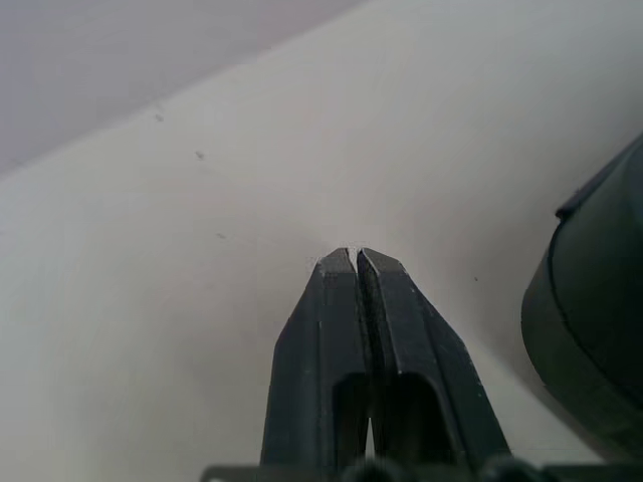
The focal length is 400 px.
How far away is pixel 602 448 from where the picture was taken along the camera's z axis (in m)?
0.092

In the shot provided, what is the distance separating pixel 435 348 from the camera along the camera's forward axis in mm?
64

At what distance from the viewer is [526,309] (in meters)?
0.106

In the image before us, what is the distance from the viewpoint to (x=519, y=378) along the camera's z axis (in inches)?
4.01

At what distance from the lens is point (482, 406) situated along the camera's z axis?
0.059 meters

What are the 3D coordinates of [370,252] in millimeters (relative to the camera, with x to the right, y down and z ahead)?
(11, 2, 88)

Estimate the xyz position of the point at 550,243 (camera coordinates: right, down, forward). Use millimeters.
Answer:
(63, 0, 109)

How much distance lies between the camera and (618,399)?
8.3 centimetres

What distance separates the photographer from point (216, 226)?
14.7 centimetres

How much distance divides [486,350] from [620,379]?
0.099 feet

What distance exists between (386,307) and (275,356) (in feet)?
0.066

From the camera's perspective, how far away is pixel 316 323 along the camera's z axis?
65 mm

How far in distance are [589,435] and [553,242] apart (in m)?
0.048

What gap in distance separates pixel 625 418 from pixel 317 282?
73 mm

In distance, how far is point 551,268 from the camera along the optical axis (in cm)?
10.1

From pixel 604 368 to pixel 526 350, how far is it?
2.2 centimetres

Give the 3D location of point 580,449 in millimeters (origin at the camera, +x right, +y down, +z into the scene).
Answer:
(61, 49, 92)
